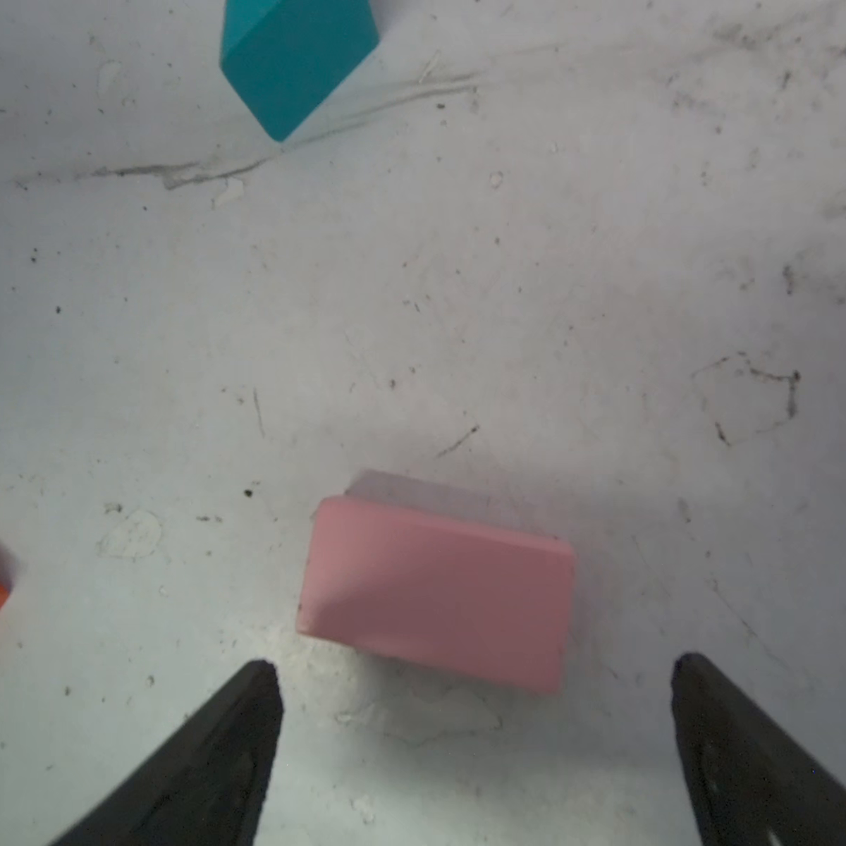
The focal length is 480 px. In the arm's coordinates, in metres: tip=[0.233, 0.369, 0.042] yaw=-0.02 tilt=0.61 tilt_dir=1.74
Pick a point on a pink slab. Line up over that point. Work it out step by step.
Pink slab: pixel (438, 591)
Going straight down, the gripper lands at: (469, 664)
Gap right in the picture ≈ -0.007 m
Gap up in the picture ≈ 0.014 m
Picture right, in the arm's axes = (cos(yaw), sin(yaw)) = (cos(-0.02), sin(-0.02)) = (1.000, -0.020)
Picture up, in the arm's axes = (-sin(yaw), cos(yaw)) = (0.020, 1.000)
Move = gap right × picture right + gap up × picture up = -0.007 × (1.000, -0.020) + 0.014 × (0.020, 1.000) = (-0.007, 0.014) m
Goal = tip + move = (0.233, 0.369) + (-0.007, 0.014) = (0.226, 0.383) m
Distance to move = √((-0.007)² + 0.014²) = 0.016 m
Lined up before moving (within 0.02 m)? 0.016 < 0.02, so yes
